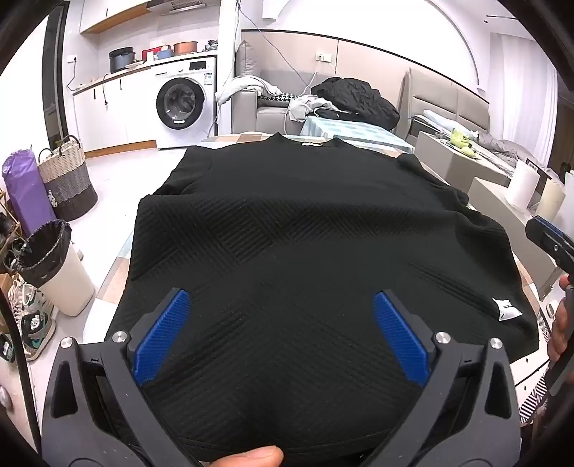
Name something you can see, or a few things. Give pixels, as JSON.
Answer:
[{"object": "lined waste bin", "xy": [54, 266]}, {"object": "woven basket", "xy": [68, 180]}]

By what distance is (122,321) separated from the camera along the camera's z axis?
175mm

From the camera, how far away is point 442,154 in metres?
0.74

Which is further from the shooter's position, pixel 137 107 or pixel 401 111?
pixel 401 111

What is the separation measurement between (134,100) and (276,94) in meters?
1.66

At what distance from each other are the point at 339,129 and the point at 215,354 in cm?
148.4

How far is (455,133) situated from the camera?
842 mm

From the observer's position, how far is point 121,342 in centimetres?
6.1

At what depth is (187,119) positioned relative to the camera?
6.111ft

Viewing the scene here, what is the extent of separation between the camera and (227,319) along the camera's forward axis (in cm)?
20.9

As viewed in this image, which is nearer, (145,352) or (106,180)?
(145,352)

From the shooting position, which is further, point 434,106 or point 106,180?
point 434,106

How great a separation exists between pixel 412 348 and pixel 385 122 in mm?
2172

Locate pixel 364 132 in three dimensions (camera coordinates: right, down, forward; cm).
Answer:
(61.2, -67.5, 139.4)

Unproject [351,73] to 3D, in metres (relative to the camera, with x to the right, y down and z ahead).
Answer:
(0.990, -2.092, 2.359)

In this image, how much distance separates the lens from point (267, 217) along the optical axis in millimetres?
313

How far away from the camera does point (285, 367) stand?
0.17 metres

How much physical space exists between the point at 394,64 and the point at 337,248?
137.13 inches
